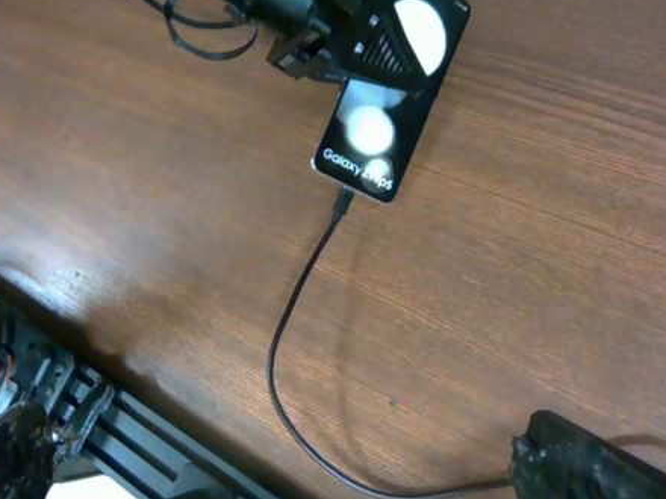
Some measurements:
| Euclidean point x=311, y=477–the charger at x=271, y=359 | 0.087 metres |
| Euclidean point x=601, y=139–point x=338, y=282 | 0.208 metres |
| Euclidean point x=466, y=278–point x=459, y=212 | 0.049 metres |
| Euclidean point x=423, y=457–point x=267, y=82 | 0.328 metres |
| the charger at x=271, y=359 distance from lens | 0.369 metres |
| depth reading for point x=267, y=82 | 0.436 metres |
